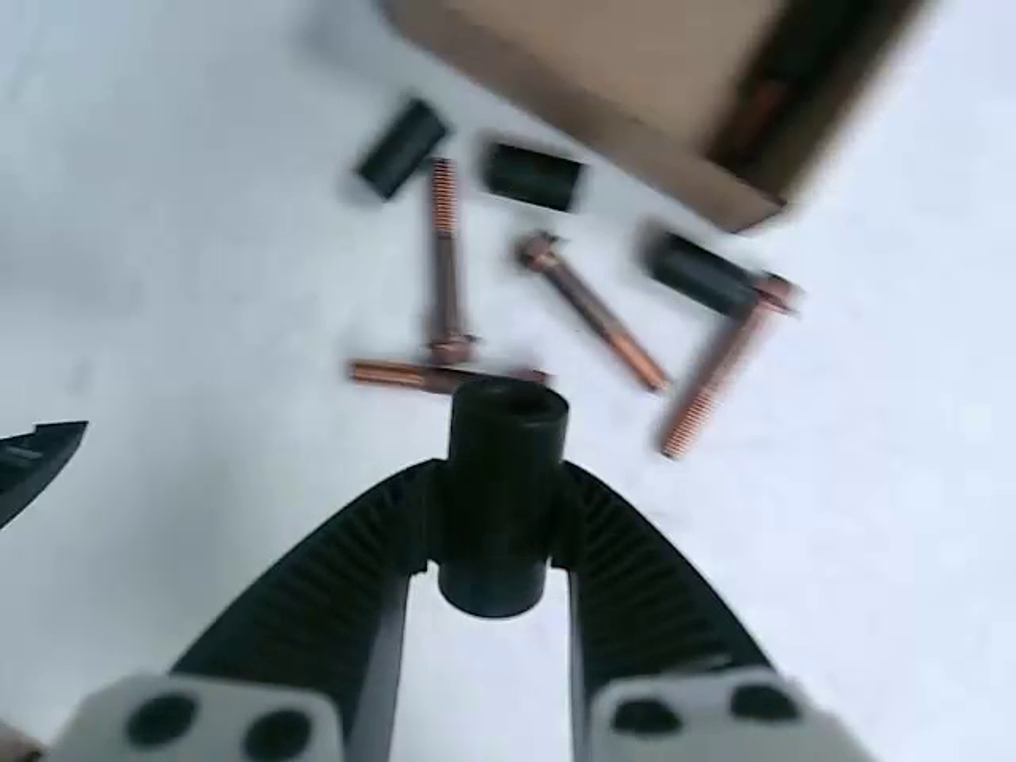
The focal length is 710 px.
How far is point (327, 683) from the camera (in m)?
0.082
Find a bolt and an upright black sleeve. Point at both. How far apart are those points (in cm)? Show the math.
Bolt: at (716, 372), depth ≈ 25.5 cm
Upright black sleeve: at (504, 475), depth ≈ 11.9 cm
Difference in the image plane ≈ 7.5 cm
Depth difference = 25.5 - 11.9 = 13.6 cm
Total distance = sqrt(difference in the image plane^2 + depth difference^2) = sqrt(7.5^2 + 13.6^2) = 15.5 cm
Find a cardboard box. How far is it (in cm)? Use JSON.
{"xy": [637, 70], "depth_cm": 25.2}
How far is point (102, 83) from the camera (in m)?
0.255
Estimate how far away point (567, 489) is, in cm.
12.9
